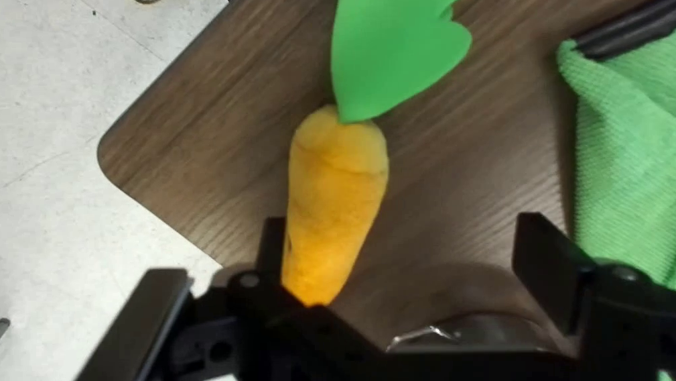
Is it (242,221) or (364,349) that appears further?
(242,221)

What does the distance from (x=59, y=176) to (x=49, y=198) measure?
65 millimetres

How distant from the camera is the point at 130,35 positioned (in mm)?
896

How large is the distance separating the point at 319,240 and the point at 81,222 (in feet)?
3.515

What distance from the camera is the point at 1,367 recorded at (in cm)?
130.2

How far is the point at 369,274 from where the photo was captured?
24.2cm

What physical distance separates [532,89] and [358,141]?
0.077 metres

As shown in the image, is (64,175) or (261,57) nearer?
(261,57)

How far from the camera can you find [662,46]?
18.5 centimetres

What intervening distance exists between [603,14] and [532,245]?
9.5cm

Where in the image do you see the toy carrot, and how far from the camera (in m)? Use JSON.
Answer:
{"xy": [337, 197], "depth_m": 0.178}

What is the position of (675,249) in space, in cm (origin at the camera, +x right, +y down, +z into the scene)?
(15.0, 2.6, 22.4)

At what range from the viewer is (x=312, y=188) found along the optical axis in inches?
7.05

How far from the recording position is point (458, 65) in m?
0.193

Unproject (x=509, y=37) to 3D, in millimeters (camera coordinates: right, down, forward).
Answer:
(65, -58, 188)

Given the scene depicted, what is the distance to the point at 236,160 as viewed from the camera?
208 millimetres

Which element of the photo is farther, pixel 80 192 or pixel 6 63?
pixel 80 192

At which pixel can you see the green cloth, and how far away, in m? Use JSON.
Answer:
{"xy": [638, 164], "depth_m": 0.198}

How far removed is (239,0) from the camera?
17.9cm
